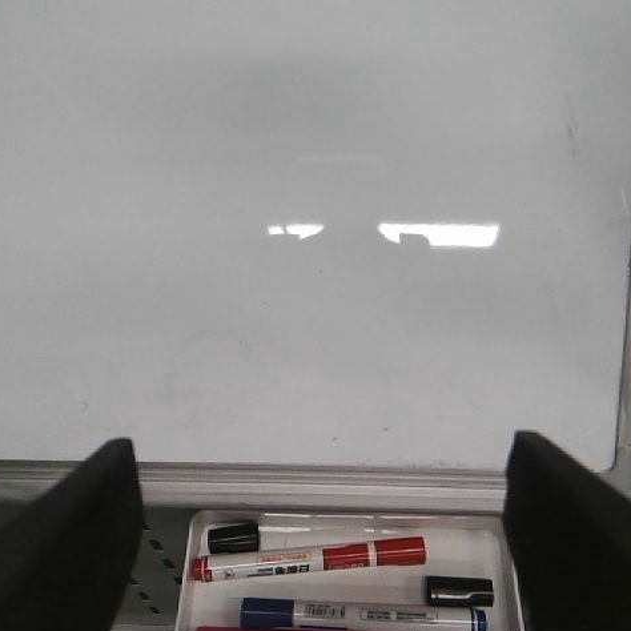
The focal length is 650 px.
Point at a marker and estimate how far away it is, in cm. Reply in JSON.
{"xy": [405, 551], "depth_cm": 28.0}
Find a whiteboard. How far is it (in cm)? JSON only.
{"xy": [221, 232], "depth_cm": 26.2}
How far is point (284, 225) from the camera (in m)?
0.26
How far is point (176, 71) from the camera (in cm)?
24.8
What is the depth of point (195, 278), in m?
0.27
